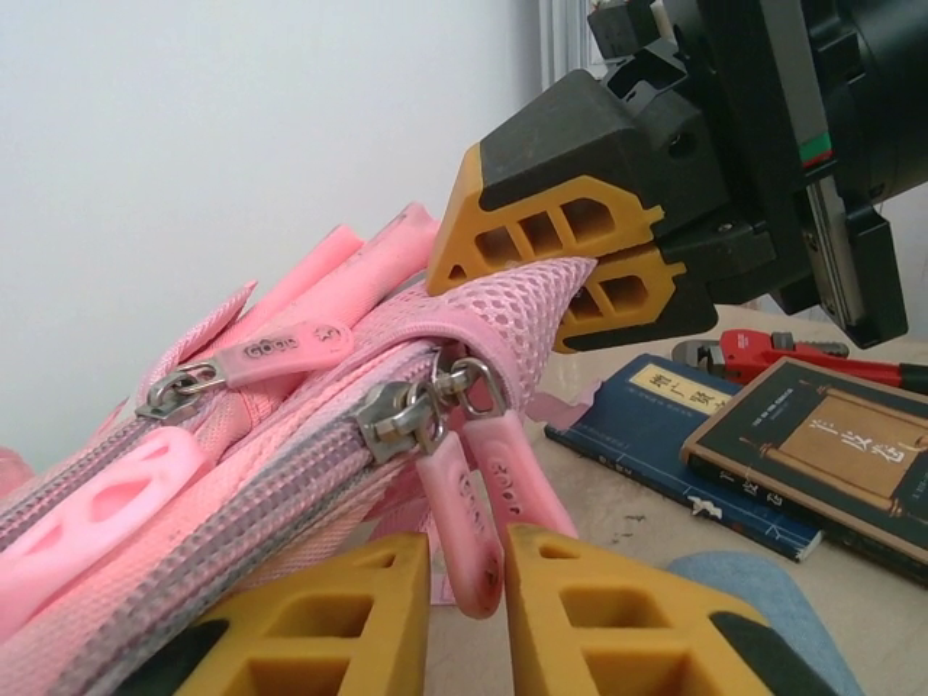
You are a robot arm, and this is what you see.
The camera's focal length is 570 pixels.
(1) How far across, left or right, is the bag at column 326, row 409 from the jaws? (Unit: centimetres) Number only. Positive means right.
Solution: -2.1
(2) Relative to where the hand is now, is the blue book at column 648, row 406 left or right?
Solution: right
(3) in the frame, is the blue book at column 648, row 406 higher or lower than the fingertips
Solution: higher
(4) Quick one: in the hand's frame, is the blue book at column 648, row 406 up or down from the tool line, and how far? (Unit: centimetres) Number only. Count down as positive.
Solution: 15.9
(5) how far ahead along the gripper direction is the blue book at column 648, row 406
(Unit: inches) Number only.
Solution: 11.7
